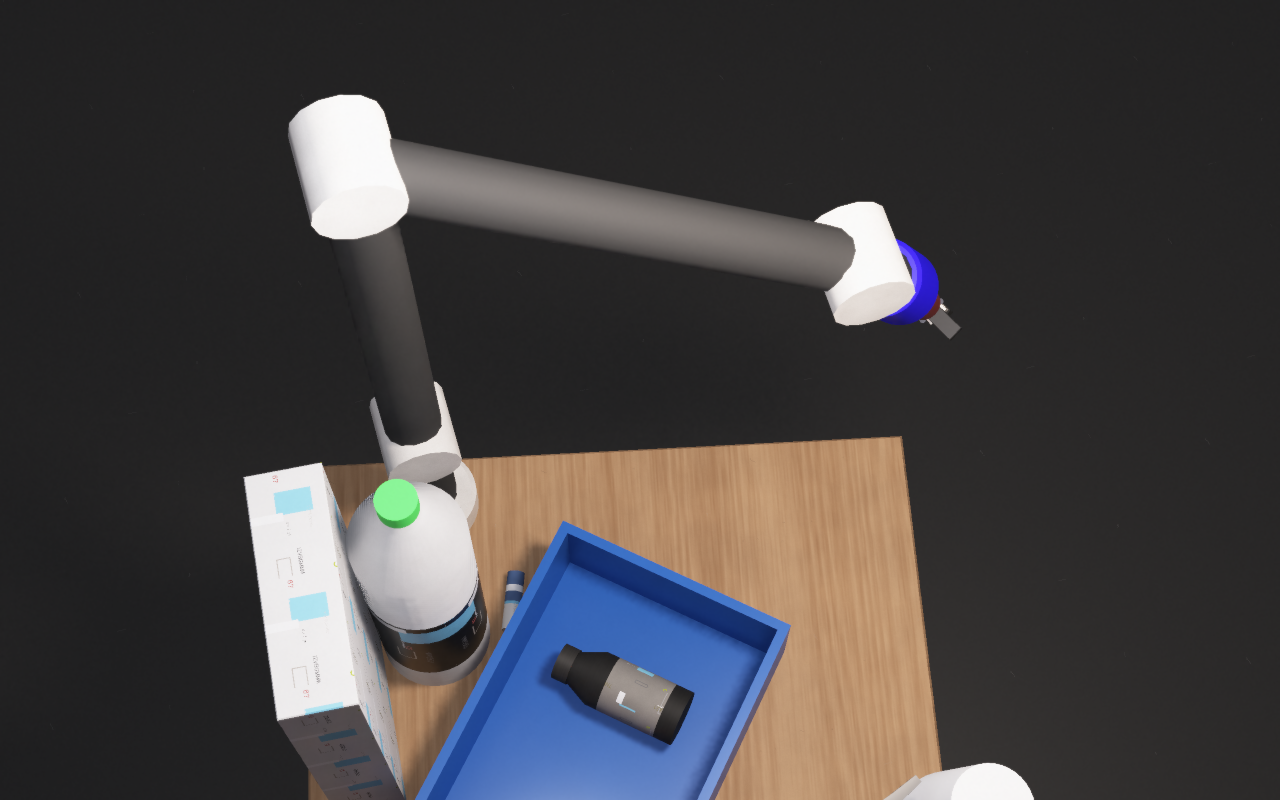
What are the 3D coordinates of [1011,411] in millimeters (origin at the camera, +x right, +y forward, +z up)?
(452, 2391, -14)

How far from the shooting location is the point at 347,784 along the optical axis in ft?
4.788

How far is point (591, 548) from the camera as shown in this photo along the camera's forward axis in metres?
1.578

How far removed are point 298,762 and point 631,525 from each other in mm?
739

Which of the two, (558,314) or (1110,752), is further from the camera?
(558,314)

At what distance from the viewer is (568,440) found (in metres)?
2.372

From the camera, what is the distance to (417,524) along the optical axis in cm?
134.8

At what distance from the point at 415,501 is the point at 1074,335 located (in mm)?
1309

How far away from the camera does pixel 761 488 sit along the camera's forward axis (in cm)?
166.8

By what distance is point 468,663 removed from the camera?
1.577 m

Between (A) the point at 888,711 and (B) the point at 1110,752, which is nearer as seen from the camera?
(A) the point at 888,711

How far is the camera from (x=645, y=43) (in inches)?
102.40

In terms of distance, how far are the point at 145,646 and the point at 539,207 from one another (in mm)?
1263

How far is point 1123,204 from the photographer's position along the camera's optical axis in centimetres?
250.7

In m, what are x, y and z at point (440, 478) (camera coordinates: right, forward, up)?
(-0.155, 1.526, -0.061)

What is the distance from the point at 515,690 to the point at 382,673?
4.37 inches

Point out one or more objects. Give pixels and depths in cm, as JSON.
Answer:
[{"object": "battery", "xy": [512, 595], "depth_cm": 161.3}]
